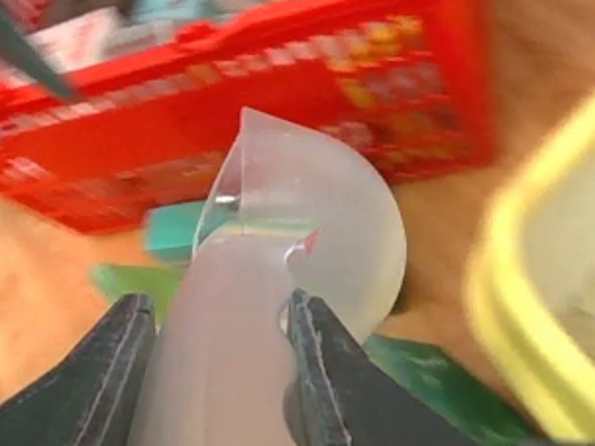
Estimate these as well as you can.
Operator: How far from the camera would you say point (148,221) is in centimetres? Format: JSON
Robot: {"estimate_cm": 68.7}
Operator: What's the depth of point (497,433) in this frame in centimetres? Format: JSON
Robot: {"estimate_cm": 45.4}
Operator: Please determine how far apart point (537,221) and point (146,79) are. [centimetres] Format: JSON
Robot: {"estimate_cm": 23.3}
